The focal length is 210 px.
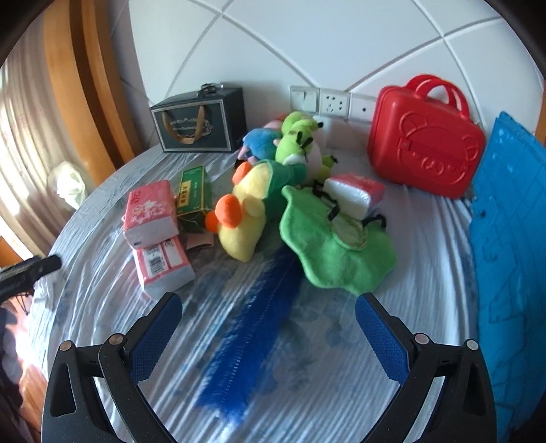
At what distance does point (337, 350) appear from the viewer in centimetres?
23.8

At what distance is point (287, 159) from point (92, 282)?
46.8 centimetres

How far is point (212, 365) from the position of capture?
23.1 centimetres

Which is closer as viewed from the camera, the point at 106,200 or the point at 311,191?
the point at 311,191

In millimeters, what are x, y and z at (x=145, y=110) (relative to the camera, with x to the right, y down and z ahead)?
(-468, -467, 604)

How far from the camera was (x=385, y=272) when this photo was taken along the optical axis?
28.6cm

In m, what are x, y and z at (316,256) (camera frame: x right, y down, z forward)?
(0.064, 0.031, 0.273)

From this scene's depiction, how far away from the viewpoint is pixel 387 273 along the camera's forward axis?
0.984ft

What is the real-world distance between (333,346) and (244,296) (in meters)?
0.146

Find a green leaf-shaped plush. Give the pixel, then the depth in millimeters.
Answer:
[336, 252], 269 millimeters

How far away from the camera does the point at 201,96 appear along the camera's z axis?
44.6cm

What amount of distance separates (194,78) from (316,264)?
0.636 meters

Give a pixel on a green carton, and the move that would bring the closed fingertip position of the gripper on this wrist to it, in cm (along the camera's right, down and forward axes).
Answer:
(194, 192), offset (-14.3, -11.3, 24.9)

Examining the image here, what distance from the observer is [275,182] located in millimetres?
309

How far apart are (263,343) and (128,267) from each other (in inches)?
11.35

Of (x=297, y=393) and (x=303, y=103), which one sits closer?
(x=297, y=393)

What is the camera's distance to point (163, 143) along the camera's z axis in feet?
1.905

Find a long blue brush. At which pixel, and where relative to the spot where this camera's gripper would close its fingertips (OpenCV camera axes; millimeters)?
[252,326], offset (-22, 82, 117)

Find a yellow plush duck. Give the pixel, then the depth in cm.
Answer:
[243,218], 29.4 cm

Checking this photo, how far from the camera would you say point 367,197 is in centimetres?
30.2

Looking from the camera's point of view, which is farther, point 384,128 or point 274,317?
point 384,128
